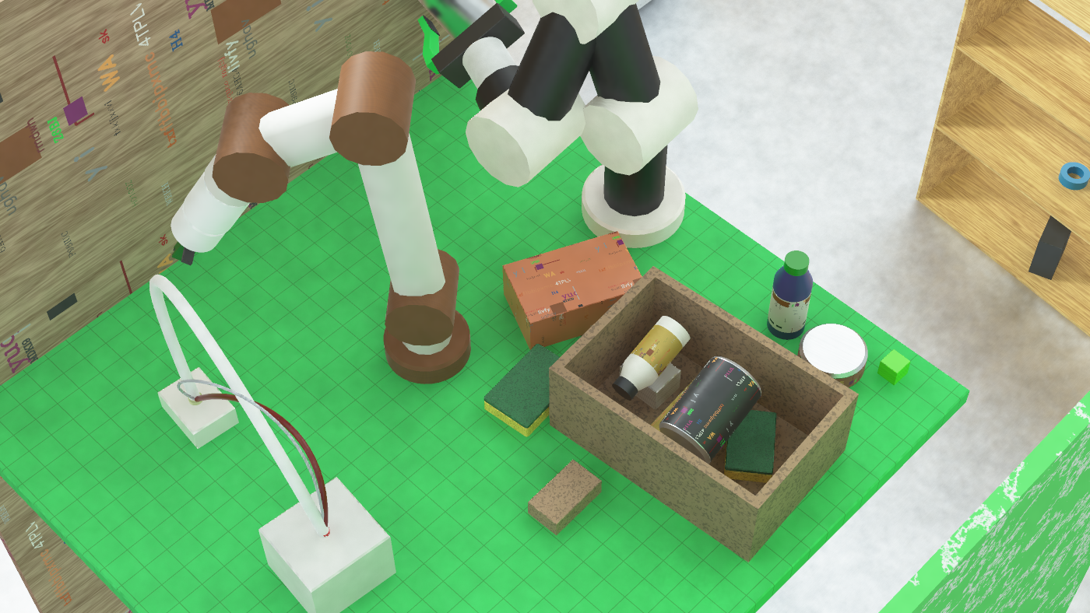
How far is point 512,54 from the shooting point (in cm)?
382.8

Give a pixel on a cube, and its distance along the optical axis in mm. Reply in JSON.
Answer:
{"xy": [894, 367], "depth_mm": 2097}

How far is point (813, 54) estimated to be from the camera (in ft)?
12.529

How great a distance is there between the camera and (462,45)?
86.22 inches

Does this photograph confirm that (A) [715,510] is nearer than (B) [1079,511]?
No

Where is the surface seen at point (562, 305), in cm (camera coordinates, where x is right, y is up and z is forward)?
(2.2, 0.1, 211.8)

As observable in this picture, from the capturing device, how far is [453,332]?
2125 mm

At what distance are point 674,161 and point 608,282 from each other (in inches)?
60.00

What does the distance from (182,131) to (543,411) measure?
1.862ft

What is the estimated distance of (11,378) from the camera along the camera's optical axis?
2.130m

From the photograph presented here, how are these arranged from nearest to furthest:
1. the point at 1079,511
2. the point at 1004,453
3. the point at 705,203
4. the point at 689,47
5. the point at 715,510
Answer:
the point at 1079,511 < the point at 715,510 < the point at 1004,453 < the point at 705,203 < the point at 689,47

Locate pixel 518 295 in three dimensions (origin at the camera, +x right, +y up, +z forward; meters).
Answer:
(-0.033, 0.013, 2.128)

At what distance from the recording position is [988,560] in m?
1.565

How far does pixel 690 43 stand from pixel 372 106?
7.176 feet

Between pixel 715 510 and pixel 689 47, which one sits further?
pixel 689 47

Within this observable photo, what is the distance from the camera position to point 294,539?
6.195 feet

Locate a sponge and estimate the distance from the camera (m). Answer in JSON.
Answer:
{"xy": [752, 448], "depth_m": 2.024}

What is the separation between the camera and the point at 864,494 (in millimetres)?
2019

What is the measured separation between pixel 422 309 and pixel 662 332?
0.291 m
